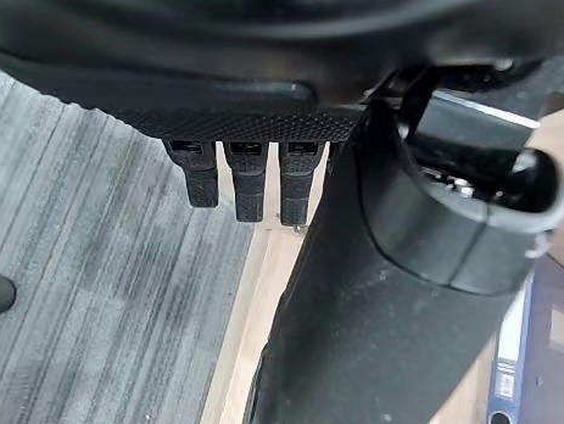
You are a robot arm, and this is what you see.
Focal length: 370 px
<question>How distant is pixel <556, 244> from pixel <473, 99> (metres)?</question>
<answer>About 0.503 metres, straight-line.</answer>
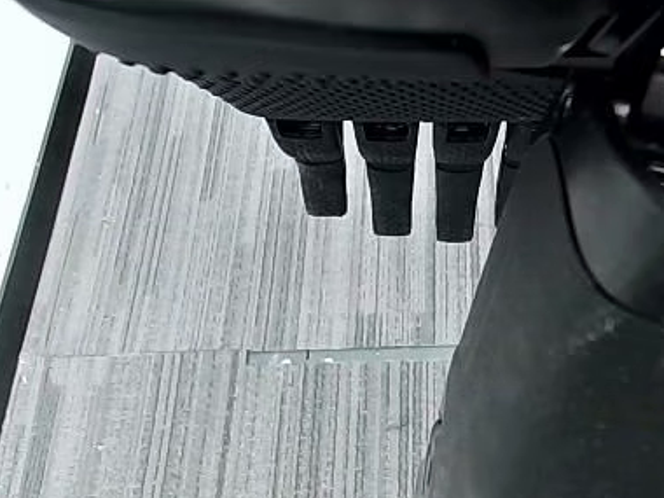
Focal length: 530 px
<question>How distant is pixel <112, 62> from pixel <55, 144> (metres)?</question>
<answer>About 0.160 metres, straight-line.</answer>
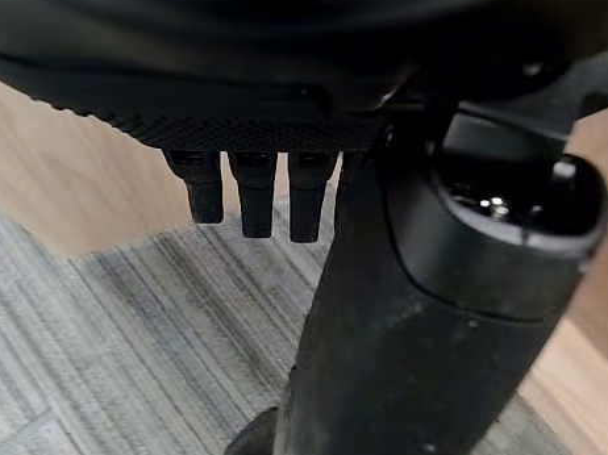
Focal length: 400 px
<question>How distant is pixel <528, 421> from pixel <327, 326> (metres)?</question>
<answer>About 0.687 metres, straight-line.</answer>
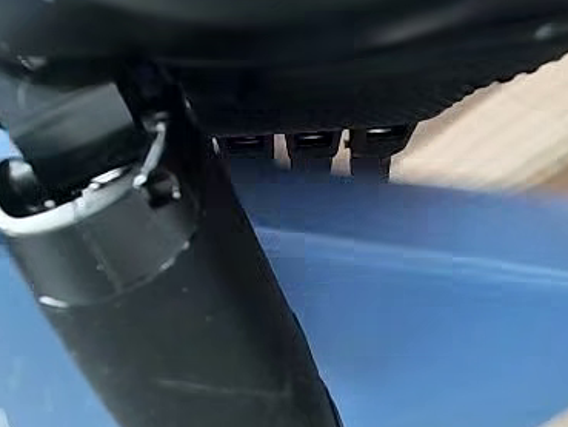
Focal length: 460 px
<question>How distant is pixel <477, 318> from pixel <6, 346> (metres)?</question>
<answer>About 0.120 metres, straight-line.</answer>
